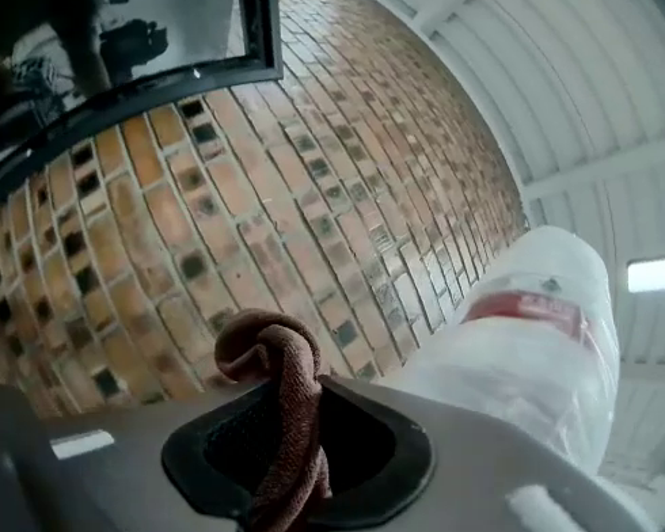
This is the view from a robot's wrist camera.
Q1. The surface at (190, 159) from the surface at (151, 231), distance? Reply in plain English.
A1. Looks like 0.147 m.

Q2. The surface at (333, 130) from the surface at (357, 227), distance? Reply in plain English.
A2. Looks like 0.240 m.

Q3. The surface at (173, 337) from the surface at (330, 339), distance? Reply in plain English.
A3. Looks like 0.275 m.

Q4. Can you tell if the surface at (357, 227) is more than 1 m away from the camera?
A4. no

Q5. How much distance separates the camera from the surface at (269, 178)? Reply in plain English.
A5. The surface at (269, 178) sits about 0.353 m away.

Q6. In this picture, how far from the camera is the surface at (173, 337)? Reply in plain English.
A6. 0.251 m.

Q7. Let me know whether the surface at (151, 231) is farther from the camera than 0.2 m.
A7. yes

